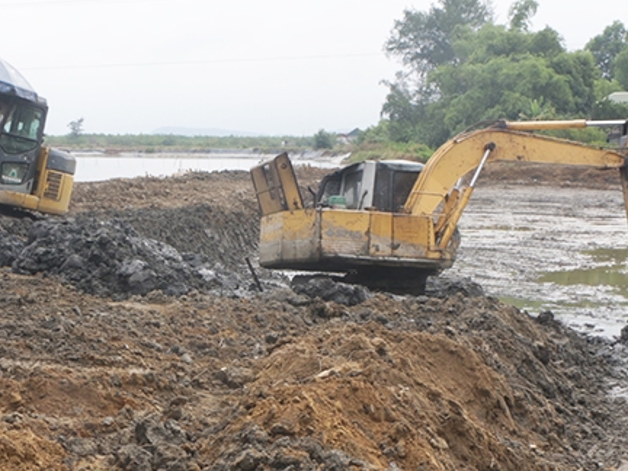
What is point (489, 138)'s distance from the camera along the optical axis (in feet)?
41.5

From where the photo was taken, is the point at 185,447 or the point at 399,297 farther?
the point at 399,297

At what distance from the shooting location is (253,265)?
2115 centimetres

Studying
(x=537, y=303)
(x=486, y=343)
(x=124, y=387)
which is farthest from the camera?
(x=537, y=303)

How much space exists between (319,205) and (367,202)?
72 centimetres

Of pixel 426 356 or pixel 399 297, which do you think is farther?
pixel 399 297

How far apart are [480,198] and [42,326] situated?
28007mm

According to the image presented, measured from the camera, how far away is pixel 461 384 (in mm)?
8773

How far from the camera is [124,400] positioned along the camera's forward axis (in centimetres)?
757

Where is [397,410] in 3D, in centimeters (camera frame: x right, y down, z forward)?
(52, 109, 711)

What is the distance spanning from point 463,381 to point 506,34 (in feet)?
184

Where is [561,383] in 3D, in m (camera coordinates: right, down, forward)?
(2.25, 1.34, 10.38)

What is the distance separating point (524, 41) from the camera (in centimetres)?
6116

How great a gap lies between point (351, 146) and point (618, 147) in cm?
5431

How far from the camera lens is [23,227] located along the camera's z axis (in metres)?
17.1

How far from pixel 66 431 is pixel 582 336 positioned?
7.83 metres

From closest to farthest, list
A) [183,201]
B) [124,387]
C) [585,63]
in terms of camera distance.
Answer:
[124,387] < [183,201] < [585,63]

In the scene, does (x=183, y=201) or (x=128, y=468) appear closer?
(x=128, y=468)

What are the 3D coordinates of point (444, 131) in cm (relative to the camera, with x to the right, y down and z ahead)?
(671, -538, 5816)

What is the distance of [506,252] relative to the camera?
22.5 m

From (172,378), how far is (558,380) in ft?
13.0

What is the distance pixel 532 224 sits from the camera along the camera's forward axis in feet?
93.1

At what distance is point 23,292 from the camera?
1186cm
